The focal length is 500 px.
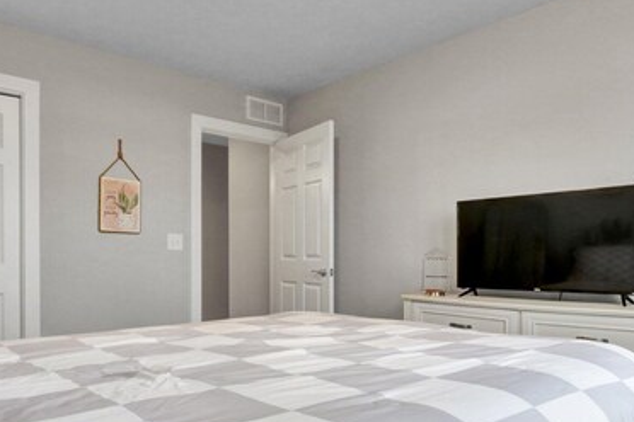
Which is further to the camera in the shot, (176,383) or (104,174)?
(104,174)

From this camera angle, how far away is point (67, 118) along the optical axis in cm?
333

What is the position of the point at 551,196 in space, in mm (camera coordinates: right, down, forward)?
(1285, -63, 2991)

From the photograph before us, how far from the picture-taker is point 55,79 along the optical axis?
3.29 meters

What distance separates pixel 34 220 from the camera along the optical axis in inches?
121

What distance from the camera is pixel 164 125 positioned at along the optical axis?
385 cm

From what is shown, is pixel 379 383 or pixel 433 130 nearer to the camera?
pixel 379 383

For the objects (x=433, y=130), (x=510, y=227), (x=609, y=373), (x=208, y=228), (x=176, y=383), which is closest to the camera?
(x=176, y=383)

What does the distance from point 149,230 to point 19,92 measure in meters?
1.25

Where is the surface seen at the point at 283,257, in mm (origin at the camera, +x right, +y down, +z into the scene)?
(-307, 424, 4415)

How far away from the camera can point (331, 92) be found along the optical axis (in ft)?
14.5

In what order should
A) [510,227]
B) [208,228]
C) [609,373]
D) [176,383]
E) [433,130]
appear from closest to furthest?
1. [176,383]
2. [609,373]
3. [510,227]
4. [433,130]
5. [208,228]

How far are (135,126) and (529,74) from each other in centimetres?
264

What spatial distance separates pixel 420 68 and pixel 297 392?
323 cm

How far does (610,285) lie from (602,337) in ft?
1.09

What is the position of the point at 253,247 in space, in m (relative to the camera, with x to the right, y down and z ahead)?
(-0.71, 0.41, 5.41)

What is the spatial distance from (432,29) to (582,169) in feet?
4.20

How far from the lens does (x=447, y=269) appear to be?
3.54 metres

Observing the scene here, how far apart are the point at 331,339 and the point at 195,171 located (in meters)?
2.61

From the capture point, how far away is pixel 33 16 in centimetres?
301

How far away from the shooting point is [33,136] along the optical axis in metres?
3.11

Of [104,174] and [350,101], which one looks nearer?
[104,174]

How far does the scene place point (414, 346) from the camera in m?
1.57
